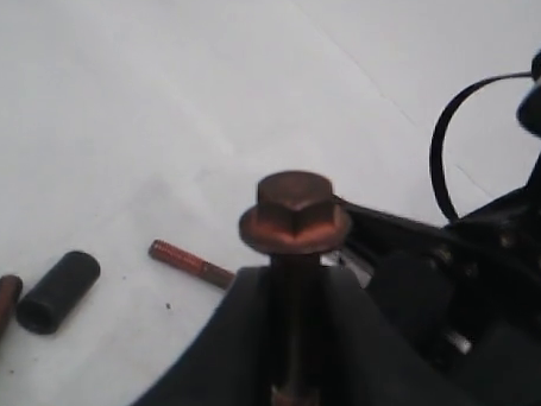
- is the bolt at pixel <293, 211> further away than 200 mm from cam
[A] Yes
[B] No
- [B] No
- is point <17, 388> further away than 300 mm from cam
[A] No
[B] Yes
- [A] No
- is point <231, 182> further away than 900 mm from cam
[A] Yes
[B] No
- [B] No
- is point <455, 73> further away than 300 mm from cam
[A] No
[B] Yes
- [B] Yes
- is point <30, 293> further away than 100 mm from cam
[A] Yes
[B] No
- [A] Yes
- is point <419, 75> further away than 1000 mm from cam
[A] No
[B] Yes
- [A] No
